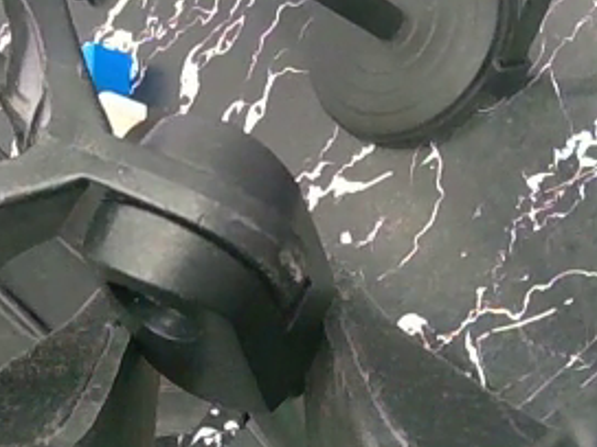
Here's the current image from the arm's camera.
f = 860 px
Operator: At what distance from the camera does pixel column 545, row 90 appear? Answer in millimeters.
Robot: 372 mm
Operator: What's the z-distance of pixel column 75, row 290 from the camera? Answer in millimeters.
Robot: 200 mm
Operator: Which of the two, pixel column 137, row 12 or pixel column 121, row 261, is further from the camera?
Robot: Pixel column 137, row 12
Operator: Tell me how far it is between pixel column 106, row 182 and pixel column 121, row 261. Answer in millimeters.
Robot: 9 mm
Operator: Depth-wise, how much farther is pixel column 374, row 156 than pixel column 106, row 182? Answer in millimeters.
Robot: 322 mm
